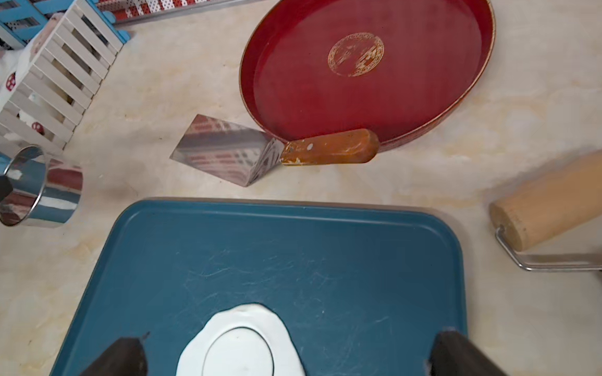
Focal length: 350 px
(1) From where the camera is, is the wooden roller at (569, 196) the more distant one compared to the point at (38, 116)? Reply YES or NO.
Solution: NO
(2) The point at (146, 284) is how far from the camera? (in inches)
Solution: approx. 14.6 in
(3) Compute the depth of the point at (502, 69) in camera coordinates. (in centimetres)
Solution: approx. 37.0 cm
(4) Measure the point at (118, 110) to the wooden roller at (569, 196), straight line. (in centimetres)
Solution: approx. 57.3 cm
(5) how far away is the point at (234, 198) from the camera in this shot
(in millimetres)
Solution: approx. 396 mm
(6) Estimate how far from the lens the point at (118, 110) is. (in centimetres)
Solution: approx. 53.8 cm
